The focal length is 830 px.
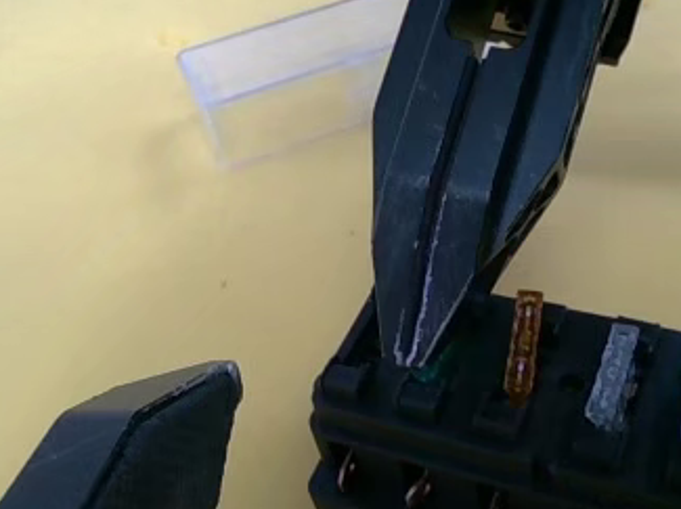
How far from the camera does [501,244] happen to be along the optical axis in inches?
5.21

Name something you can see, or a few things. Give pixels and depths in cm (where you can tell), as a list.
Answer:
- grey fuse (614, 380): 13.7 cm
- green fuse (438, 361)
- clear cover (294, 72)
- orange fuse (526, 346): 14.4 cm

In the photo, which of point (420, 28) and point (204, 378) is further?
point (420, 28)

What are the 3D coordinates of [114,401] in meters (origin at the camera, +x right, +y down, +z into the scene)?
(-0.022, 0.015, 0.084)

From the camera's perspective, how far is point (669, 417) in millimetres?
136

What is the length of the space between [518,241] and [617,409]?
33 millimetres

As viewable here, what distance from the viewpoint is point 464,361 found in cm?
15.2

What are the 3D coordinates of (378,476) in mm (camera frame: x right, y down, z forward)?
(7, 44, 160)

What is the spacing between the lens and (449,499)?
0.505 ft

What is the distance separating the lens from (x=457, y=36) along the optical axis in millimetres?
143

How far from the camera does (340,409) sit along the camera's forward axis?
152 mm

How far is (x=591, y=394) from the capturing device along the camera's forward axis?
0.138 m

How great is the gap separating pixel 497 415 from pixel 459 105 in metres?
0.053

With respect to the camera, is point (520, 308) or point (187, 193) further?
point (187, 193)

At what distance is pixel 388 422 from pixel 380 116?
0.054m

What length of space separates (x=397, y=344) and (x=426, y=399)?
1.1 cm

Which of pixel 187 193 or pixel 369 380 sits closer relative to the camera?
pixel 369 380

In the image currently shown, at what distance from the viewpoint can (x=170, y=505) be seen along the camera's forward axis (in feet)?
0.265
